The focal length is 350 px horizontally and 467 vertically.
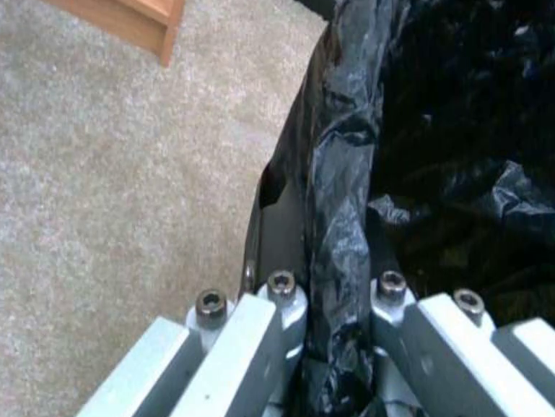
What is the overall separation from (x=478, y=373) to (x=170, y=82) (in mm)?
535

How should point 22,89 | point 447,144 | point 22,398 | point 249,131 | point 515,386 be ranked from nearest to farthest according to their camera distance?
point 515,386 < point 447,144 < point 22,398 < point 22,89 < point 249,131

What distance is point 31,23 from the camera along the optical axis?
460 millimetres

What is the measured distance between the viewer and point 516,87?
18.4 cm

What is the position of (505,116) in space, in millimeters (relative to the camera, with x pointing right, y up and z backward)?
(126, 38, -192)

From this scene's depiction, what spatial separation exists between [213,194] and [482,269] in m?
0.35

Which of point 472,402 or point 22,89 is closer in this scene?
point 472,402

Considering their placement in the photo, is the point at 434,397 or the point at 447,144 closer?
the point at 434,397

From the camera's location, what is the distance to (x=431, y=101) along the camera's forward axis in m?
0.19

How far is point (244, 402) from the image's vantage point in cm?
7.0

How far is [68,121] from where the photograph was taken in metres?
0.43

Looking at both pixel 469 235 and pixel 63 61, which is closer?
pixel 469 235

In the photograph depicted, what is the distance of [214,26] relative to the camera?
638 millimetres

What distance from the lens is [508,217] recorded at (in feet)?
0.66

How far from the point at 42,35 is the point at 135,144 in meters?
0.16

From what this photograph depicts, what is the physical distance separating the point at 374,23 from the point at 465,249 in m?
0.15

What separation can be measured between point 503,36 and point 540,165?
0.06 meters

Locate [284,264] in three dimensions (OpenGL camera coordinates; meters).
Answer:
(0.002, -0.012, -0.103)

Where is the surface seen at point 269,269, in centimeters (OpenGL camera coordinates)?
(-0.2, -1.3, -10.3)

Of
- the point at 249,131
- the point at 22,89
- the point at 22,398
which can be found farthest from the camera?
the point at 249,131

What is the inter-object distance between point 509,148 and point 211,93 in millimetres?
449

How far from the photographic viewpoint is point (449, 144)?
20.2cm

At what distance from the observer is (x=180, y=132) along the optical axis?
502 millimetres
